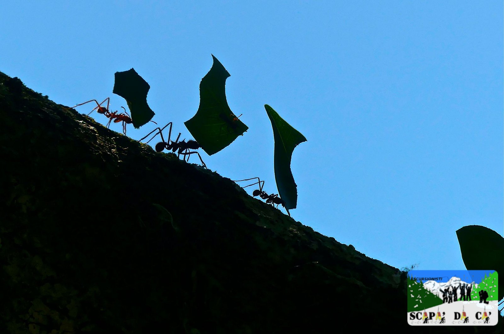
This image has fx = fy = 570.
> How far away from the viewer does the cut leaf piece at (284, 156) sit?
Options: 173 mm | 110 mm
110 mm
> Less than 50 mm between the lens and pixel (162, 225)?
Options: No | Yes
No
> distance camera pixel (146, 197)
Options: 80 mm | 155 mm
80 mm
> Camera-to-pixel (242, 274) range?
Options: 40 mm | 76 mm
76 mm
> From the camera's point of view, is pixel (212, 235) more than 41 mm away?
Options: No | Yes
Yes
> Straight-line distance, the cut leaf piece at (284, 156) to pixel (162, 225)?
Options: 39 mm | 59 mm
39 mm
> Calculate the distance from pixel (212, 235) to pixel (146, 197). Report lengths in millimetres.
11 mm
